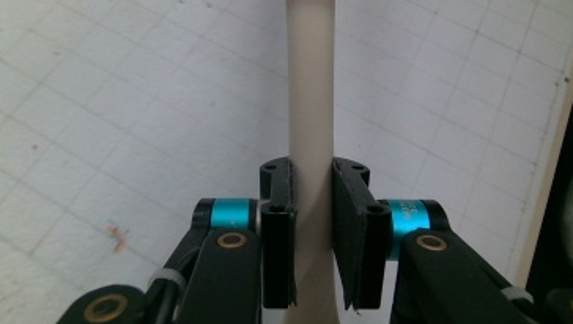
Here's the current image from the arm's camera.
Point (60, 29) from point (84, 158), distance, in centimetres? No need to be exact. 7 cm
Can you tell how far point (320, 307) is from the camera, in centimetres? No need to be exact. 9 cm
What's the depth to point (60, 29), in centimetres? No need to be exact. 16 cm
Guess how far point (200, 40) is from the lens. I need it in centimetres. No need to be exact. 17 cm
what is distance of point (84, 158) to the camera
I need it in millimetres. 140 mm
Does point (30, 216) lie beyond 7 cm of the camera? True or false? true
